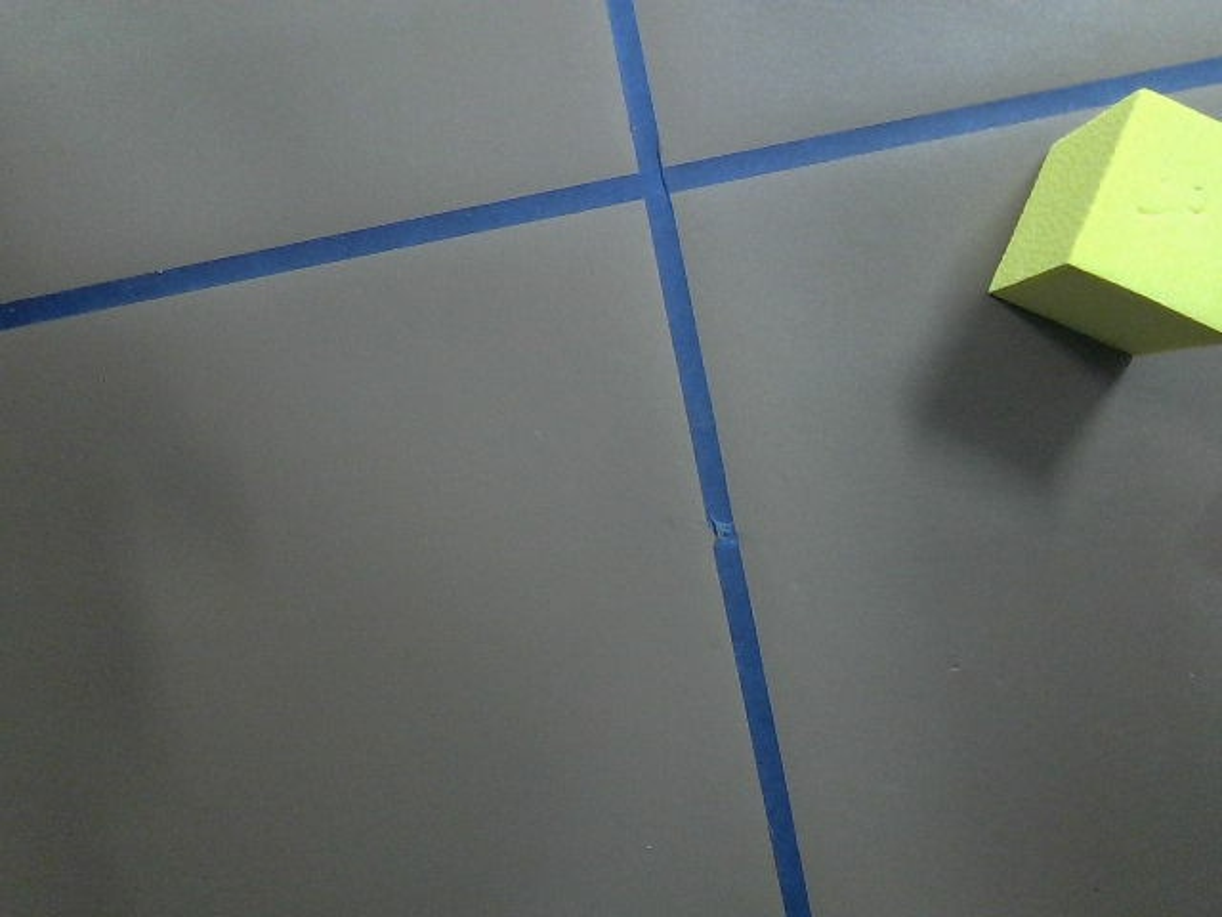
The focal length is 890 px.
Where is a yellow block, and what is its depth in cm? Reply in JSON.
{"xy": [1125, 222], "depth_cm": 27.5}
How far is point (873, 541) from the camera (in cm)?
33.8
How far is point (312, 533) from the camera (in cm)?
33.9
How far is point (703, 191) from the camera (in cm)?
33.3
